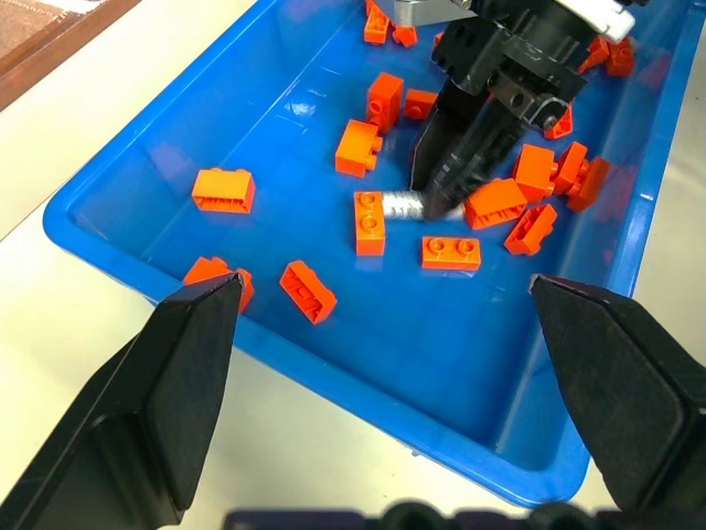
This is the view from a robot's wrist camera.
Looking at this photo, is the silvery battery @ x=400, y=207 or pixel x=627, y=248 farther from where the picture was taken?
The silvery battery @ x=400, y=207.
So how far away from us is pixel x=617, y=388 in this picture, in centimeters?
7.0 cm.
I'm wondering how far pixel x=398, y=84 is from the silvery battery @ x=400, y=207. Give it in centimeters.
7.6 cm.
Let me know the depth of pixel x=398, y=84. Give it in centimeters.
25.0 cm.
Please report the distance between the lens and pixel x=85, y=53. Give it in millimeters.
305 mm.
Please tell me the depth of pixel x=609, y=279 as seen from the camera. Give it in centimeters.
16.5 cm.
